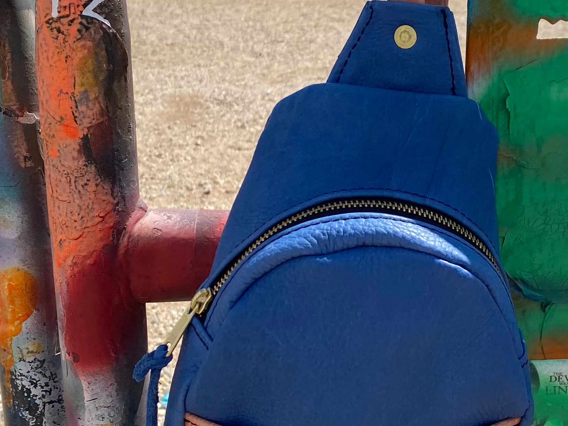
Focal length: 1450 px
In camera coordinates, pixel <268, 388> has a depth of 67.1 cm.
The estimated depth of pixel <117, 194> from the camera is 76.7 cm.
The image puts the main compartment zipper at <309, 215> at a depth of 68.0 cm.
